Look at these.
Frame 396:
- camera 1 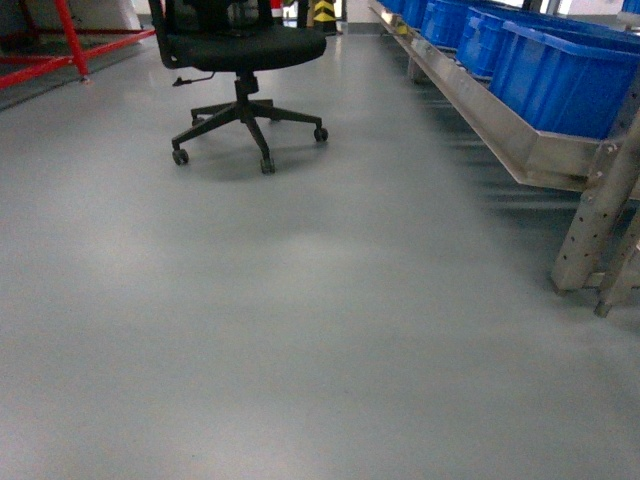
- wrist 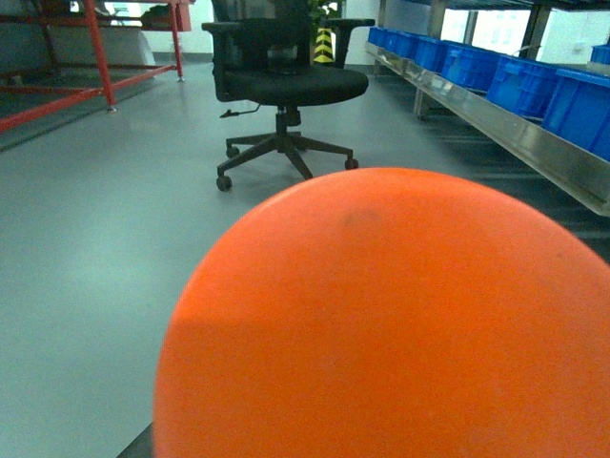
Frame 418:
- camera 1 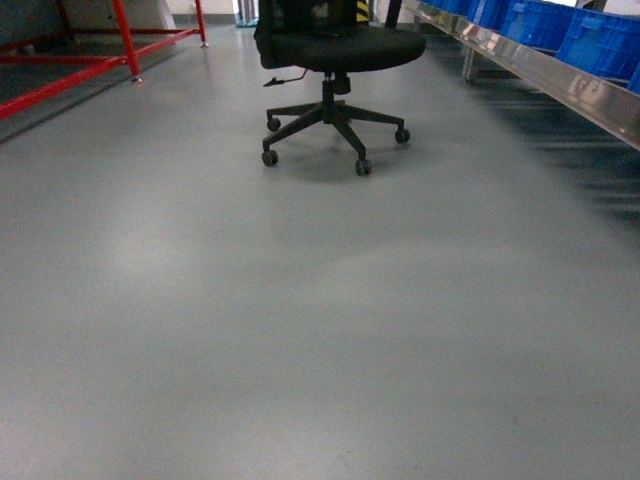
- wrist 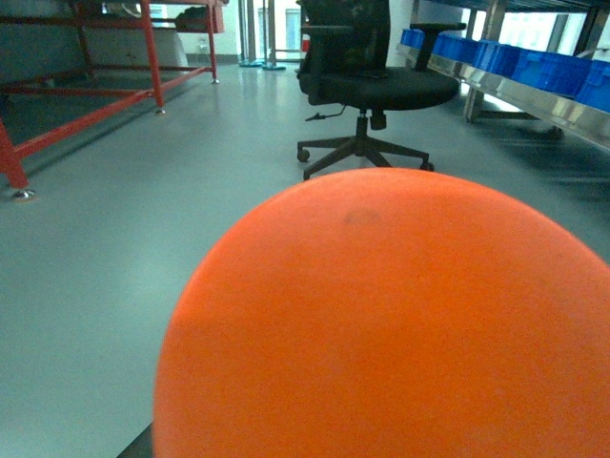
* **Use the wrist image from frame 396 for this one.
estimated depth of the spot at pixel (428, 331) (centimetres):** 6.7
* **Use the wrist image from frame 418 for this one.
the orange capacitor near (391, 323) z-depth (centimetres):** 7.0
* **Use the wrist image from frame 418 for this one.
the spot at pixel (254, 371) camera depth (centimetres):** 6.9
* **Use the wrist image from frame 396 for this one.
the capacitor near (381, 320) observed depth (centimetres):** 6.9
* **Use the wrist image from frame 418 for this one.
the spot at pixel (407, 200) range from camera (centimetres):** 8.5
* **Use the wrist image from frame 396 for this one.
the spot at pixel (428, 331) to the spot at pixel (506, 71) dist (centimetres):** 157.5
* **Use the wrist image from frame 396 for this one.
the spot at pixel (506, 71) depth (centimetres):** 135.5
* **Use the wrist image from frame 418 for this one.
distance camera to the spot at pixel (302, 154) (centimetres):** 189.2
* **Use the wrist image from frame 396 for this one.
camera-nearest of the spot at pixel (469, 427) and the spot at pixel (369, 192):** spot at pixel (469, 427)
